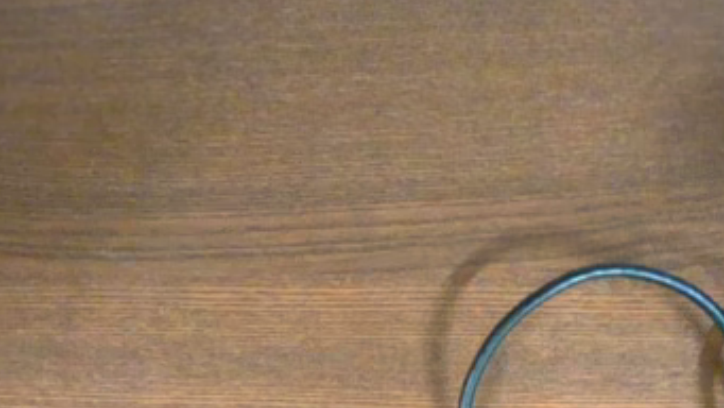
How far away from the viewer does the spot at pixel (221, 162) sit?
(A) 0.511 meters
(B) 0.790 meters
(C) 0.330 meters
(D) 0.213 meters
(C)
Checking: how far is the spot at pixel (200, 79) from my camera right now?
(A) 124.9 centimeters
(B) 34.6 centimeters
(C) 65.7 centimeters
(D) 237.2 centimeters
(B)
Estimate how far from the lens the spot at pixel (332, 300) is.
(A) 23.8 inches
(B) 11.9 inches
(B)
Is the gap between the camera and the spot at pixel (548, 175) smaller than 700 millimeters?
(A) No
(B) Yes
(B)
